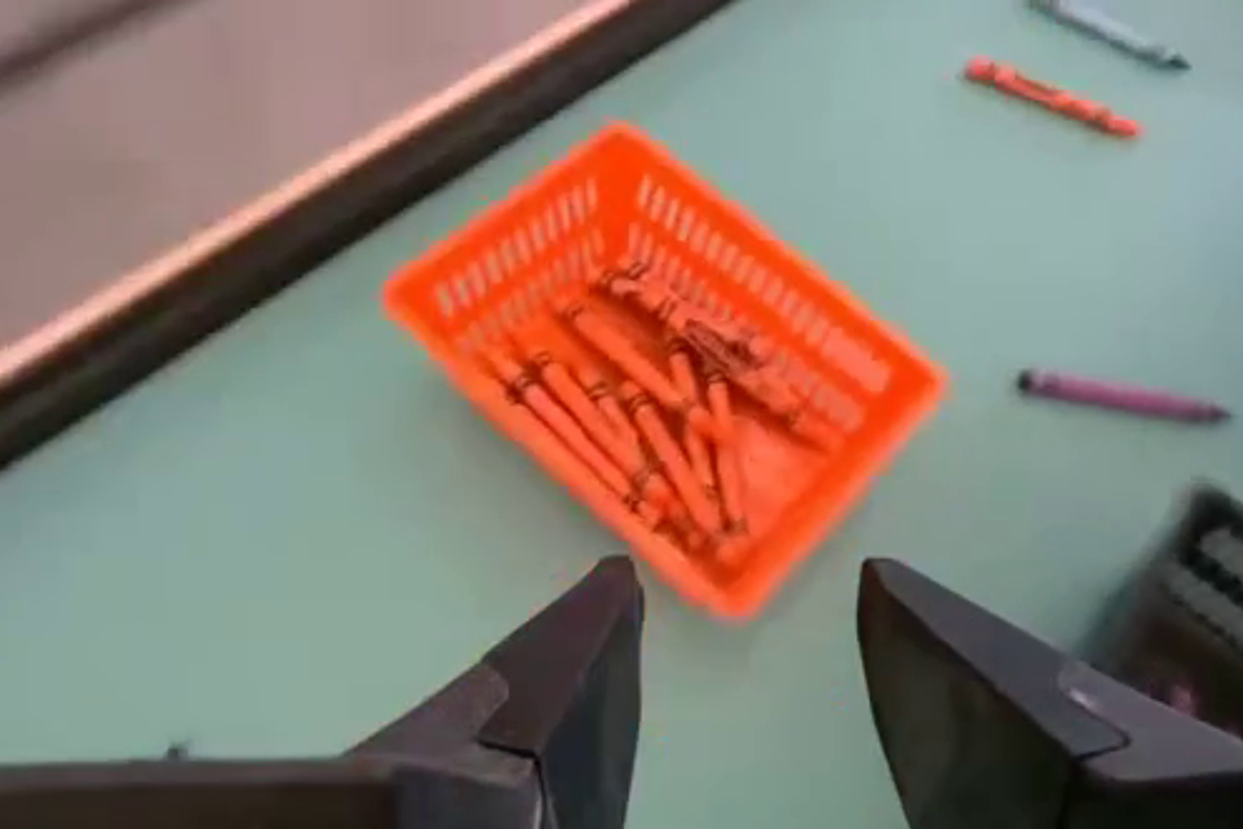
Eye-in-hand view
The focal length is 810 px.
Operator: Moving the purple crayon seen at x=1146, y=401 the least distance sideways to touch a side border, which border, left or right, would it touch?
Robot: right
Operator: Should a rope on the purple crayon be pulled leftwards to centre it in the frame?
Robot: yes
